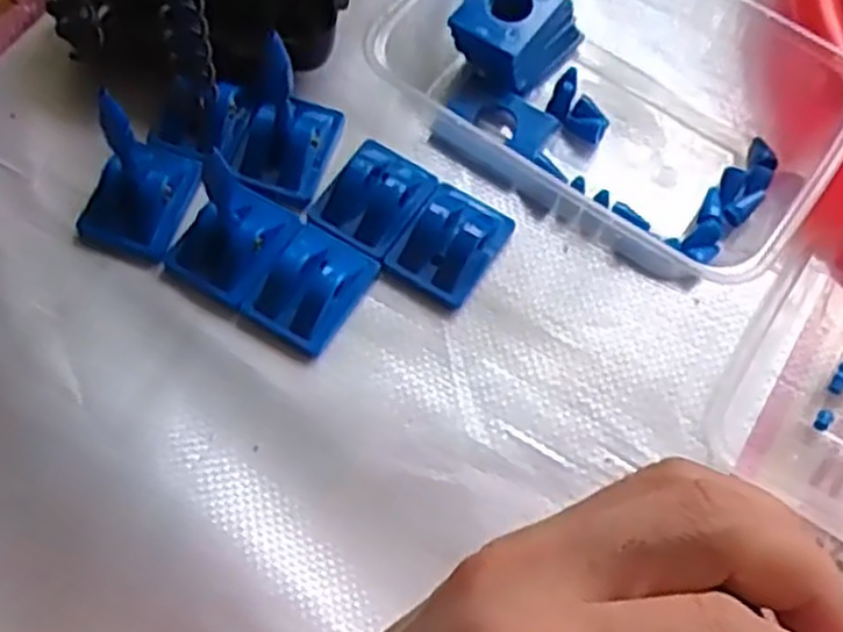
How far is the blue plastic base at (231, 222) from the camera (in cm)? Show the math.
Endpoints: (254, 190), (185, 285)
Physical size ≈ 4.2 cm
Size in the image = √((254 − 185)² + (285 − 190)²) = 117 px
Focal length ≈ 880 px
Depth = focal length × physical size / size in the image = 880 × 4.2 / 117 = 31.6 cm
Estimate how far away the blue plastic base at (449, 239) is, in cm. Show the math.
Endpoints: (480, 201), (416, 293)
Physical size ≈ 4.2 cm
Size in the image = √((480 − 416)² + (293 − 201)²) = 112 px
Depth = focal length × physical size / size in the image = 880 × 4.2 / 112 = 33.0 cm
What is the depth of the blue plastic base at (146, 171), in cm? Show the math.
Endpoints: (110, 94), (85, 245)
Physical size ≈ 5.4 cm
Size in the image = √((110 − 85)² + (245 − 94)²) = 153 px
Depth = focal length × physical size / size in the image = 880 × 5.4 / 153 = 31.1 cm
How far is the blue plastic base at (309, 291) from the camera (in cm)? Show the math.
Endpoints: (345, 241), (277, 342)
Physical size ≈ 4.4 cm
Size in the image = √((345 − 277)² + (342 − 241)²) = 122 px
Depth = focal length × physical size / size in the image = 880 × 4.4 / 122 = 31.7 cm
